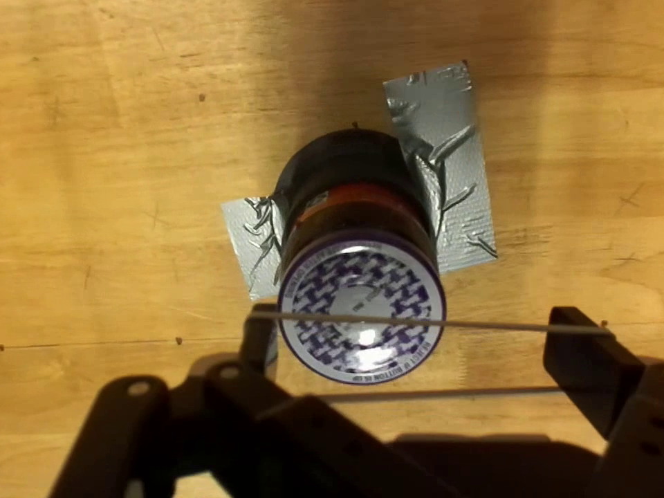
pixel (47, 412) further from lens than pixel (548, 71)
Yes
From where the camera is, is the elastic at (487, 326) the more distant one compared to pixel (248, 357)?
Yes
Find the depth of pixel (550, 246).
It's about 329 mm away.
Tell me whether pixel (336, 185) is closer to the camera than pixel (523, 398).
Yes
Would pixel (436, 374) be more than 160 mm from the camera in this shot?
Yes
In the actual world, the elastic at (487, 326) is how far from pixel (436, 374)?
Around 53 mm, point to point.
